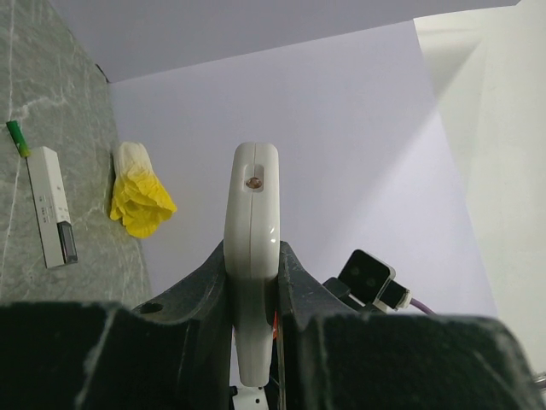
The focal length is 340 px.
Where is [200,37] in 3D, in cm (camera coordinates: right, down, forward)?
(-17.8, -42.1, 82.2)

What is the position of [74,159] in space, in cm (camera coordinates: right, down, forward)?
(-32.5, -7.9, 54.5)

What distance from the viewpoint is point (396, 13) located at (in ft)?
3.037

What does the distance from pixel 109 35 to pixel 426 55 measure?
2.974 ft

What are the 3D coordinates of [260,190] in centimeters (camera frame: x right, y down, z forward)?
(-0.4, -0.5, 10.5)

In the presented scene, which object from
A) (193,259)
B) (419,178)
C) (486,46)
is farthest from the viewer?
(486,46)

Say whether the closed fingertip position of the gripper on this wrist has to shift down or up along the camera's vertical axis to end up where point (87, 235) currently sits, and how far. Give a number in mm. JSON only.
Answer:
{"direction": "down", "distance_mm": 27}

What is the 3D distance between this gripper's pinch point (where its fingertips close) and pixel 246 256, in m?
0.055

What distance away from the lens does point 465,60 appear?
1052 millimetres

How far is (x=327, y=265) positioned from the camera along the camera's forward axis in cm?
84.4

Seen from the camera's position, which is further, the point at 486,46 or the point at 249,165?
the point at 486,46

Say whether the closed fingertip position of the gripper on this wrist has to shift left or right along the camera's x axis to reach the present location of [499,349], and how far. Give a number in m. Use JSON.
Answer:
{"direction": "right", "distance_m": 0.029}

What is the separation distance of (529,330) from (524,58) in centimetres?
84.4

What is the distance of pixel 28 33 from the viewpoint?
50.3cm

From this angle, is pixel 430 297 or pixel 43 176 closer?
pixel 43 176

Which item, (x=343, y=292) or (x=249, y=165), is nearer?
(x=249, y=165)

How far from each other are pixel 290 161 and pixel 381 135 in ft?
0.878

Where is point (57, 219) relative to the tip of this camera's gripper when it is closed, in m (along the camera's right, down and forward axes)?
(-0.255, -0.002, 0.253)

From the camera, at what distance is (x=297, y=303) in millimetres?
79

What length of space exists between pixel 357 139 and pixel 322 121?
0.107 metres

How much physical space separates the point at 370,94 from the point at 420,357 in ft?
3.271

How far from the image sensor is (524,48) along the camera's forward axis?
3.526 feet

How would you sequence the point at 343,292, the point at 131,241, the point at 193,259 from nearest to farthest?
1. the point at 343,292
2. the point at 131,241
3. the point at 193,259

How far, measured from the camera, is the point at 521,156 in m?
1.021

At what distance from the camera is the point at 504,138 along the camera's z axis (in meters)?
1.024

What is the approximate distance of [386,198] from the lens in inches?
35.03

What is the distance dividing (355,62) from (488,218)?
0.601m
